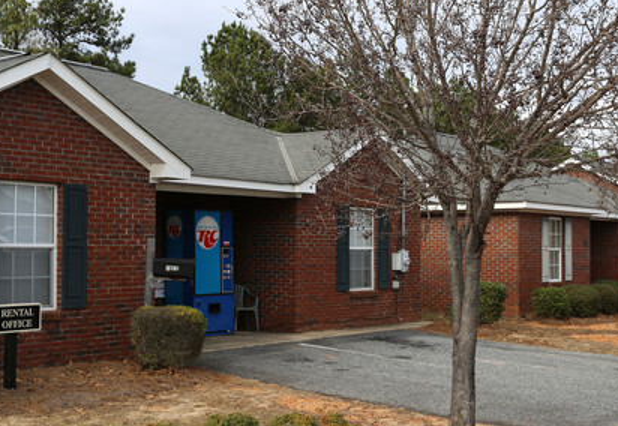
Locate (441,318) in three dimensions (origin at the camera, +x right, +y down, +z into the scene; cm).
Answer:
(327, 260, 1935)

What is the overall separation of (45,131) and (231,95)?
2303cm

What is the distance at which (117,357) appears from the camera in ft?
38.2

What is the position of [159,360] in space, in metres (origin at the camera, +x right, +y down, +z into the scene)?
(-2.06, 2.04, 10.97)

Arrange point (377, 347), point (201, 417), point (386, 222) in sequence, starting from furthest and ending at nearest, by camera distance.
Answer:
point (386, 222) > point (377, 347) > point (201, 417)

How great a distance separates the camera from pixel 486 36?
6970mm

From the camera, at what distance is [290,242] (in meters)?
15.6

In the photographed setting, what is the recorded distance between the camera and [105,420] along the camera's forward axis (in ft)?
26.9

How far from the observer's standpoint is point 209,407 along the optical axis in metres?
9.02

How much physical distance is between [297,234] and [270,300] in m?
1.49

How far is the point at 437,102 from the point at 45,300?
6228mm

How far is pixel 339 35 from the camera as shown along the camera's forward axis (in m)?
7.58

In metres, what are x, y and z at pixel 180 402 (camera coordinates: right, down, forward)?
(-1.50, 2.22, 9.28)

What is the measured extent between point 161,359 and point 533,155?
6.06m

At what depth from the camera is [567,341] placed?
1583 centimetres

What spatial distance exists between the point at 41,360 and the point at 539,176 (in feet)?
23.4

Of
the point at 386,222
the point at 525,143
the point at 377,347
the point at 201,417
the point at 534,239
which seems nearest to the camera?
the point at 525,143

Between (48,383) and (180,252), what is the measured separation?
16.9 feet

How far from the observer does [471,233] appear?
7614 millimetres

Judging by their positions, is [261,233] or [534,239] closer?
[261,233]

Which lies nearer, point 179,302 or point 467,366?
point 467,366

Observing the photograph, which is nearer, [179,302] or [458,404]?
[458,404]

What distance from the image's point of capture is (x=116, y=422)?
8.13m
